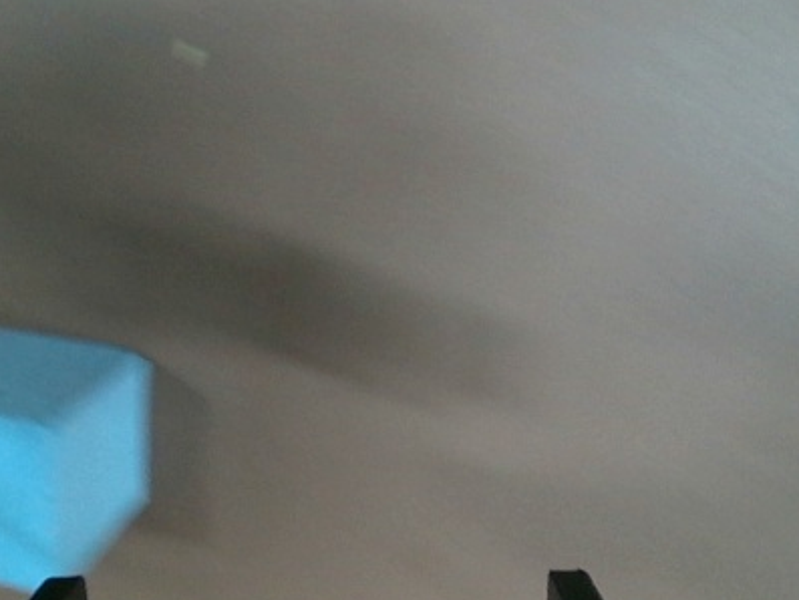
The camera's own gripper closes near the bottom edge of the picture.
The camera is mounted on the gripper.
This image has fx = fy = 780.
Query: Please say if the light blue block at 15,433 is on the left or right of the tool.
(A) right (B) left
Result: (B) left
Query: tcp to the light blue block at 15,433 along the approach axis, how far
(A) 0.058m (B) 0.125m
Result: (A) 0.058m
